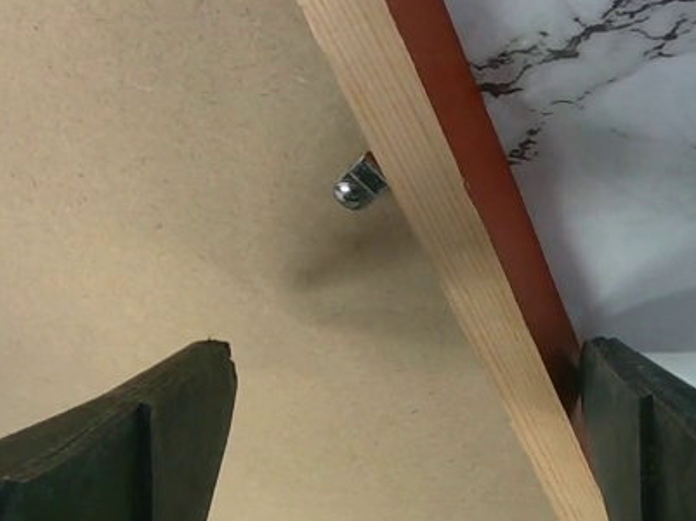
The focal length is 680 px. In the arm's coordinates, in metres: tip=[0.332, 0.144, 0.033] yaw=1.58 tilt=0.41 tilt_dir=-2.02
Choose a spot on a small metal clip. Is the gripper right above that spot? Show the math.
Small metal clip: pixel (361, 186)
Where the gripper would land: (429, 311)
Gap right in the picture ≈ -0.014 m
Gap up in the picture ≈ 0.033 m
Picture right, in the arm's axes = (cos(yaw), sin(yaw)) = (cos(1.58), sin(1.58)) = (-0.009, 1.000)
Picture up, in the arm's axes = (-sin(yaw), cos(yaw)) = (-1.000, -0.009)
Move = gap right × picture right + gap up × picture up = -0.014 × (-0.009, 1.000) + 0.033 × (-1.000, -0.009) = (-0.033, -0.014) m
New position = tip + move = (0.332, 0.144) + (-0.033, -0.014) = (0.299, 0.130) m
Length of the move = √((-0.033)² + (-0.014)²) = 0.036 m
Lined up (within 0.02 m)? 0.036 ≥ 0.02, so no
